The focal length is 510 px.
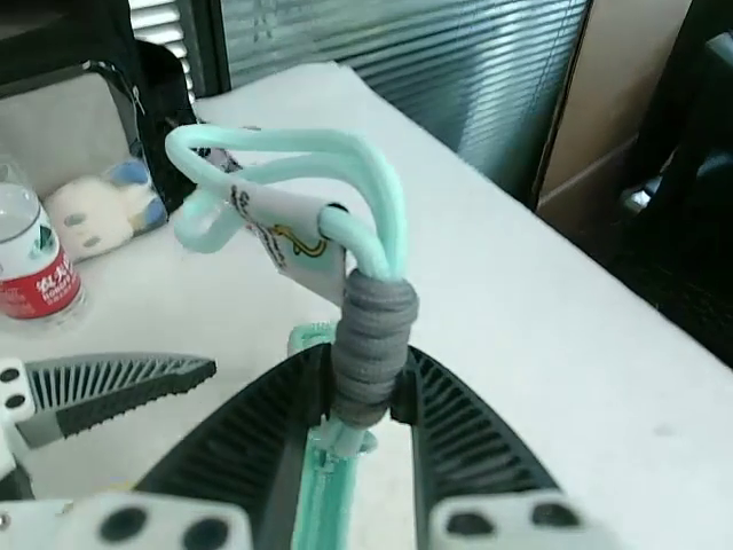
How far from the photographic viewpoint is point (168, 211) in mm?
517

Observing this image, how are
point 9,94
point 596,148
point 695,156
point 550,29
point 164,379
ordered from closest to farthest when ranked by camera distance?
point 164,379 → point 9,94 → point 695,156 → point 550,29 → point 596,148

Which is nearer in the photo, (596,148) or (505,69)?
(505,69)

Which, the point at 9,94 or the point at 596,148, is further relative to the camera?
the point at 596,148

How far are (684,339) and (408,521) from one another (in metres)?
0.32

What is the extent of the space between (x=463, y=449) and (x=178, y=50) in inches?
26.25

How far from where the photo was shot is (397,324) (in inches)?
4.60

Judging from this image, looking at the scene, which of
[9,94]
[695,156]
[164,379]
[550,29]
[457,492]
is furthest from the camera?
[550,29]

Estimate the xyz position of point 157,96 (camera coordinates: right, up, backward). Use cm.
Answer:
(-20.4, 16.6, -48.3)

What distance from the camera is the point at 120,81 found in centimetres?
44.4

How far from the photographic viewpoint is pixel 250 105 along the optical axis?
0.64m

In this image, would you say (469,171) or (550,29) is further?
(550,29)

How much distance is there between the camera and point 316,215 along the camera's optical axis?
119mm

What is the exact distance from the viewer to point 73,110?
1.407 ft

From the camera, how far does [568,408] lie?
1.455ft

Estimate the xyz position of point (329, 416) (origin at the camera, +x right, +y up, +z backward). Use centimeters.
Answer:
(-1.2, -3.5, -12.9)

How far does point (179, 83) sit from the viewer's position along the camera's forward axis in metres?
0.50

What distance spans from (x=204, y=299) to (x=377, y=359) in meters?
0.38

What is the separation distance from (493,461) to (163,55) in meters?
0.54

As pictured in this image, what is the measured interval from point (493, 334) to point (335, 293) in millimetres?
371

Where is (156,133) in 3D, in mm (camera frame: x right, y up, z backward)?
(-208, 134, -489)

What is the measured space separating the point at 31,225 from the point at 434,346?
0.33 metres

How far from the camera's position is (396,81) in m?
0.89
